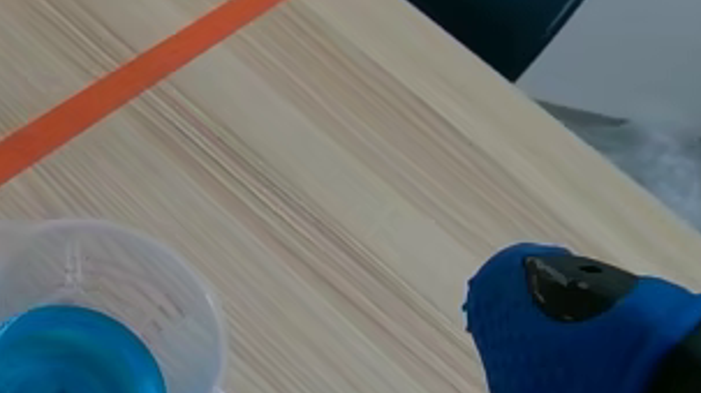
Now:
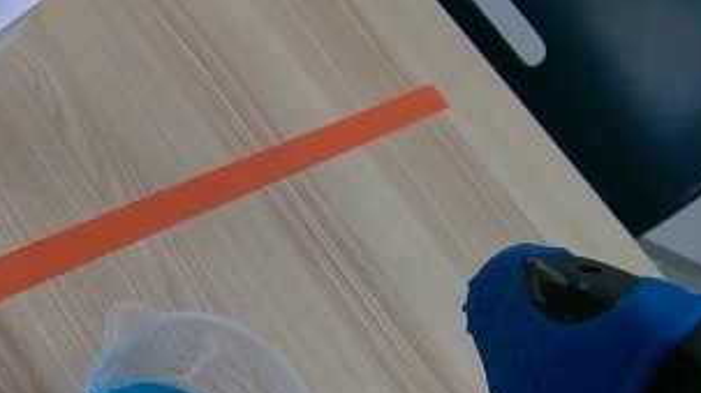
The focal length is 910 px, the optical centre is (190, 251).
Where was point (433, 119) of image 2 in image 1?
[285, 3]
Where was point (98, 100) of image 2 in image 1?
out of view
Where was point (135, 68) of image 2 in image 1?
out of view
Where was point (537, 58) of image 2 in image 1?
out of view
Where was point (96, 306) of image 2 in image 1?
out of view
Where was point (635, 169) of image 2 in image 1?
[496, 17]
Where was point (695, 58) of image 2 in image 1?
out of view
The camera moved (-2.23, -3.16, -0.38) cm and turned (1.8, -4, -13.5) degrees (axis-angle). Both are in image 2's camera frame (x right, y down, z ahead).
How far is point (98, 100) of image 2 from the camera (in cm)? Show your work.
Match in image 1: out of view, so can't triangulate
Estimated depth ≈ 48.7 cm
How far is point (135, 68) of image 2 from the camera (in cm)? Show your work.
Match in image 1: out of view, so can't triangulate
Estimated depth ≈ 50.7 cm
